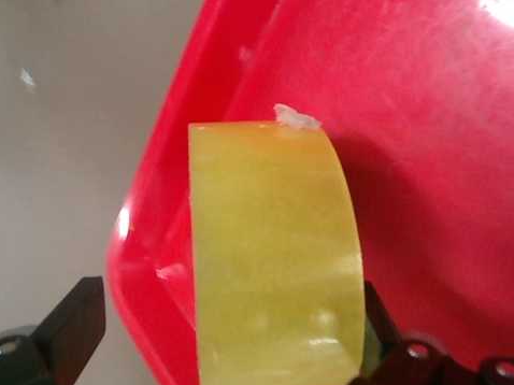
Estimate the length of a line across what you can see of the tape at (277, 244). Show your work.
Physical size ≈ 4.9 cm
Opposite edges: (194, 261), (360, 255)
Apparent size = √((360 - 194)² + (261 - 255)²) = 166 px
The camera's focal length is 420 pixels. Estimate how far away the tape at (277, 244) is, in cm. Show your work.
Distance from the camera = focal length × physical size / apparent size = 420 × 4.9 / 166 = 12.4 cm
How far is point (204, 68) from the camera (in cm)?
23.0
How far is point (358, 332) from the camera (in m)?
0.121
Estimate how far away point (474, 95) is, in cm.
16.3
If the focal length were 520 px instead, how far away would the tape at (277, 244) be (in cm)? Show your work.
Distance from the camera = focal length × physical size / apparent size = 520 × 4.9 / 166 = 15.3 cm
